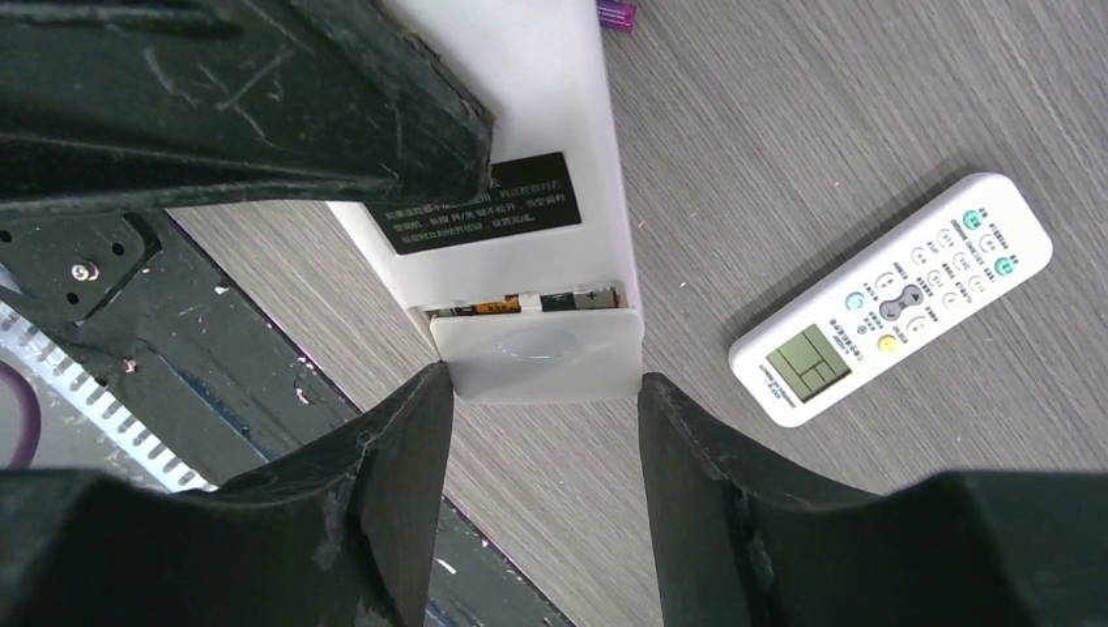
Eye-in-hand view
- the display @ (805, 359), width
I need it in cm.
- That'd be about 2.5 centimetres.
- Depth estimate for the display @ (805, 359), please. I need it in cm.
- About 25.0 centimetres.
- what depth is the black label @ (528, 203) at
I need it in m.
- About 0.097 metres.
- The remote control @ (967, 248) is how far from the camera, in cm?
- 22.8 centimetres, roughly.
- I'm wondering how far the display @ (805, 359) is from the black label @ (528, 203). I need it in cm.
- I get 19.5 centimetres.
